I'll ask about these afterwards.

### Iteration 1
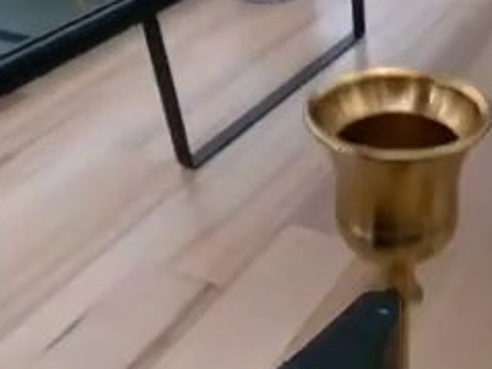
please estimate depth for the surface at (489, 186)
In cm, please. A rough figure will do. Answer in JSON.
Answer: {"answer_cm": 34}
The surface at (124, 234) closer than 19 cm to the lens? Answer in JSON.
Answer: {"answer": false}

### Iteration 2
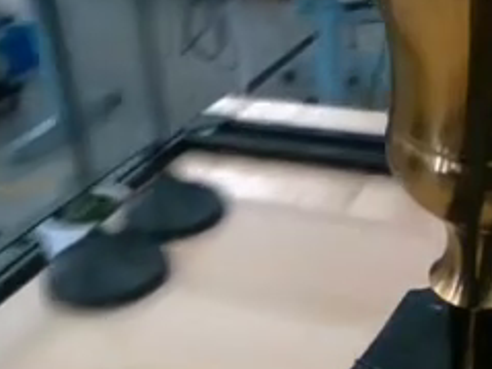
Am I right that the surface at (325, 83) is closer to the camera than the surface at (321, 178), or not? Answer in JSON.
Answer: {"answer": false}
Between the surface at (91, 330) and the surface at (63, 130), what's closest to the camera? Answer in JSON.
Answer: {"answer": "surface at (91, 330)"}
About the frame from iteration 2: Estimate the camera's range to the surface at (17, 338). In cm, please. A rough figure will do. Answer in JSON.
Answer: {"answer_cm": 37}
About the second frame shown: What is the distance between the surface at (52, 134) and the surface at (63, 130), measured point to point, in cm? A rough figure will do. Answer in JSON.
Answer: {"answer_cm": 7}

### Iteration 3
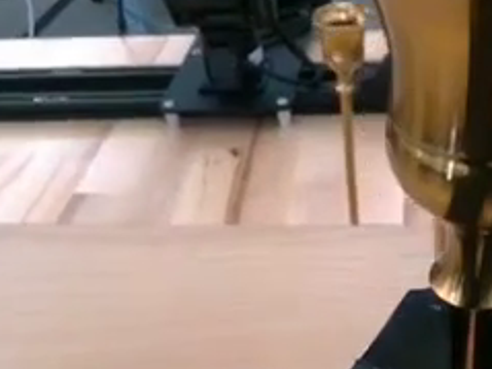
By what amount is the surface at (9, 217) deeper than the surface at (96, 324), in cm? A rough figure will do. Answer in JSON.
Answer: {"answer_cm": 32}
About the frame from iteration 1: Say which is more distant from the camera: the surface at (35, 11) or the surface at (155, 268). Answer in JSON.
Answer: {"answer": "surface at (35, 11)"}
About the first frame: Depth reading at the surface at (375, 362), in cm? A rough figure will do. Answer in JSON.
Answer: {"answer_cm": 7}
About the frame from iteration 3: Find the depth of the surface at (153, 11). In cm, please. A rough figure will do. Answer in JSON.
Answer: {"answer_cm": 258}
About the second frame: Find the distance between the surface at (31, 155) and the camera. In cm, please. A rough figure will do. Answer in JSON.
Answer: {"answer_cm": 297}
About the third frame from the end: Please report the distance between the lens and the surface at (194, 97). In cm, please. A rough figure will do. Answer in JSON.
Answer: {"answer_cm": 47}
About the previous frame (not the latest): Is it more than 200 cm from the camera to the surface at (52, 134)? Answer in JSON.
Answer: {"answer": true}
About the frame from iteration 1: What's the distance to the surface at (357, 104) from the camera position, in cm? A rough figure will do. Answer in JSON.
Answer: {"answer_cm": 12}
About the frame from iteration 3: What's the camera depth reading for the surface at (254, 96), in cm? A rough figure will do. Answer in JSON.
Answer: {"answer_cm": 66}
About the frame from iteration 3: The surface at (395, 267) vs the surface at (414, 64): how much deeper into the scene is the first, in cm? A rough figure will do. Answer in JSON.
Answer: {"answer_cm": 19}
